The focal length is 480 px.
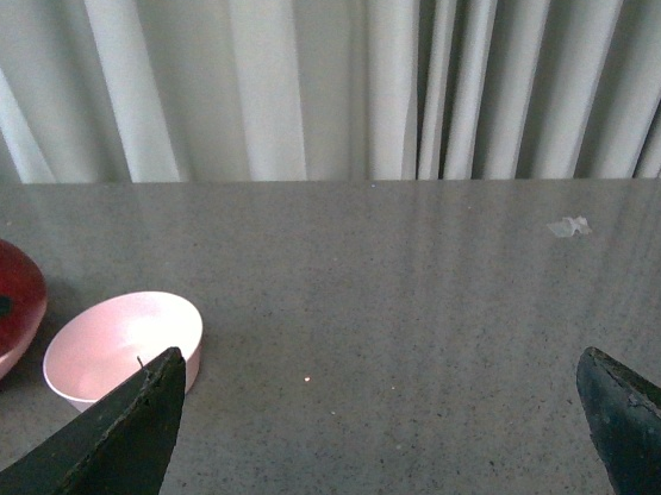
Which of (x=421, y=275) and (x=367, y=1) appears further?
(x=367, y=1)

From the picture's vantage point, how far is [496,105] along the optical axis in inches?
25.31

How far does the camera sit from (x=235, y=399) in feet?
1.221

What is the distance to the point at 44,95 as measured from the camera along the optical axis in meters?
0.650

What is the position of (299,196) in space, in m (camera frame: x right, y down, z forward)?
(-0.043, -0.071, 0.670)

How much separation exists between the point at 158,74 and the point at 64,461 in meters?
0.656

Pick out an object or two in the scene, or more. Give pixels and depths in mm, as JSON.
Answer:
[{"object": "small white scrap", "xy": [569, 227], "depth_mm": 586}]

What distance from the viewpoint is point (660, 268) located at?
0.508m

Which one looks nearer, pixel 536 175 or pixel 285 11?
pixel 285 11

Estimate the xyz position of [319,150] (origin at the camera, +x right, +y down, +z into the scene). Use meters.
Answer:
(-0.015, -0.138, 0.677)

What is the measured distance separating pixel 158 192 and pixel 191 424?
1.387 feet

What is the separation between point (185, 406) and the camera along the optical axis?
367mm

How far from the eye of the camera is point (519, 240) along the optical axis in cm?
56.1

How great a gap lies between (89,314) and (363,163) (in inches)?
17.29

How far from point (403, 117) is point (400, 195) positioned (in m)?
0.107

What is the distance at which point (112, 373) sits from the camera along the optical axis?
39.4 cm

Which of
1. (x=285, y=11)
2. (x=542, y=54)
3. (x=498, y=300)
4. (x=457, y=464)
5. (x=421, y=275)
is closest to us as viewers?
(x=457, y=464)

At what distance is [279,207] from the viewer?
64.6 centimetres
